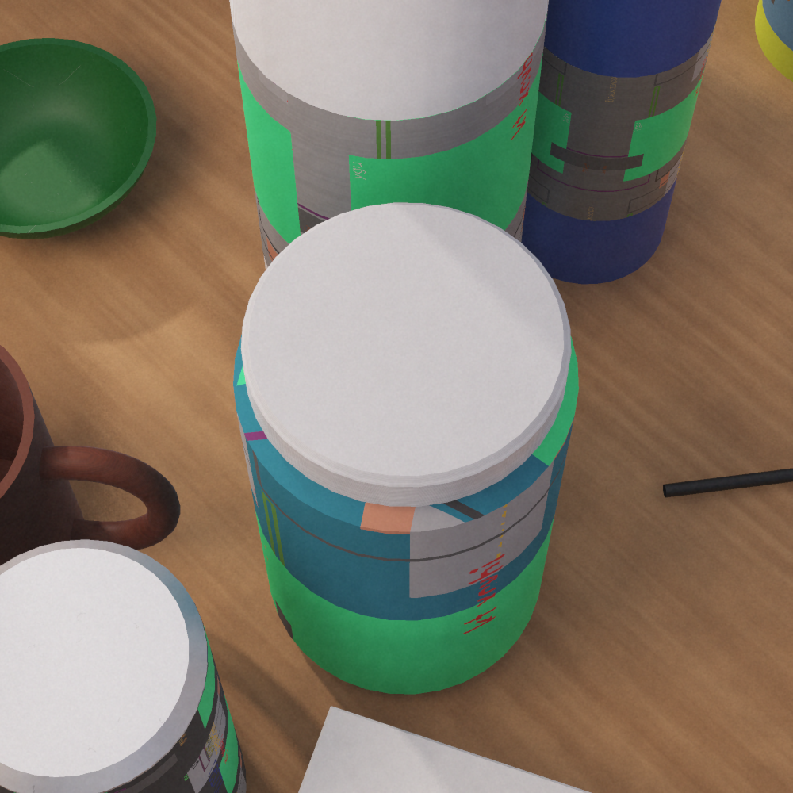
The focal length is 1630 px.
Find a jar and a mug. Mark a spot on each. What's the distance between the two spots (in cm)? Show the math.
Jar: pixel (405, 440), depth ~ 38.9 cm
Mug: pixel (52, 499), depth ~ 48.8 cm
Difference across the image ~ 10.7 cm
Depth difference = 48.8 - 38.9 = 9.9 cm
Distance = sqrt(difference across the image**2 + depth difference**2) = sqrt(10.7**2 + 9.9**2) = 14.6 cm
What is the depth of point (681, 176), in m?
0.61
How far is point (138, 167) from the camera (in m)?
0.58
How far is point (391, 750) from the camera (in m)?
0.45
